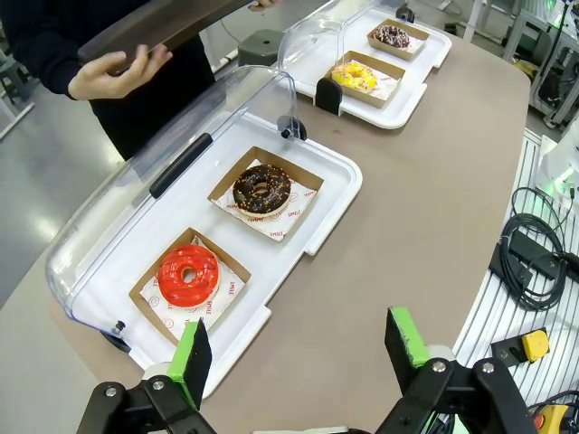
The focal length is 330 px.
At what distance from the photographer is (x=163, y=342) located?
0.430 m

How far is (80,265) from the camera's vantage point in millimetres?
310

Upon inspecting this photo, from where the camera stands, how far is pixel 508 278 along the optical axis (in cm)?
58.5

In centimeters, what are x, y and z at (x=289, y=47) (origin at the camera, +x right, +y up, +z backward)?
(0.0, 37.0, -62.8)

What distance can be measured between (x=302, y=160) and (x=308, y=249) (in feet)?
0.557

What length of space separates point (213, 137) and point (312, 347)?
12.07 inches

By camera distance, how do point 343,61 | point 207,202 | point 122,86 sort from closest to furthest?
point 122,86 → point 207,202 → point 343,61

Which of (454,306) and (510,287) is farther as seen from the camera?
(510,287)

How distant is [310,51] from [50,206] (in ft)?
6.123

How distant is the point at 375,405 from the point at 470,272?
0.838ft

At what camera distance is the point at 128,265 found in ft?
1.619

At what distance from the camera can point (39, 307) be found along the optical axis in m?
1.329

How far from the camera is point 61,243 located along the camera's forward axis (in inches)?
12.91

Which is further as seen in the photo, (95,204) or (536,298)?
(536,298)

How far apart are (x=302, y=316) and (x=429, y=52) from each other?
2.375ft

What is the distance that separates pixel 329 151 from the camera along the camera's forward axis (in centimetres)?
55.0

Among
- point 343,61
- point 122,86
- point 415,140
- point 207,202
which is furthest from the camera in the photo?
point 343,61

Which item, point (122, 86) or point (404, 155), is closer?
point (122, 86)

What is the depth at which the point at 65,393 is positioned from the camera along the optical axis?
1.124 meters

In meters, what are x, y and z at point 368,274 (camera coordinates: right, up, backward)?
(0.119, -0.079, -0.477)

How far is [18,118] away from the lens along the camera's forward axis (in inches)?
85.02

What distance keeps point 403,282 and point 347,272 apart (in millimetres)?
86

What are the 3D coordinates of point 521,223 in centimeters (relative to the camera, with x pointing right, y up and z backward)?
(55.8, -0.5, -64.7)
